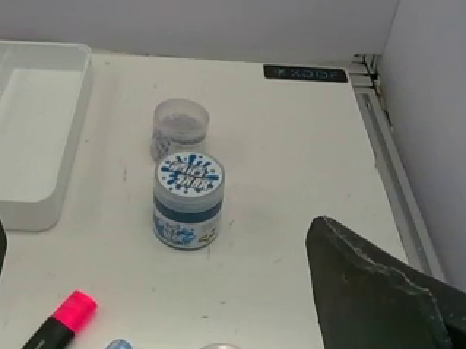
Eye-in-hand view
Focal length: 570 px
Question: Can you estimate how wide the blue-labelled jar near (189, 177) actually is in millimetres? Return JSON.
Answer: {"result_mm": 61}

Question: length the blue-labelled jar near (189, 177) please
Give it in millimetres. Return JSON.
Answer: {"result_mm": 90}

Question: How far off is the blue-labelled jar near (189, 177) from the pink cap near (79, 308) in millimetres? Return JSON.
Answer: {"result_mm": 145}

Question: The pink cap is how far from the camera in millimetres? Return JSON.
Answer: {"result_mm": 468}

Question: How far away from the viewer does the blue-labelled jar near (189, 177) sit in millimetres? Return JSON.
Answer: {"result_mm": 508}

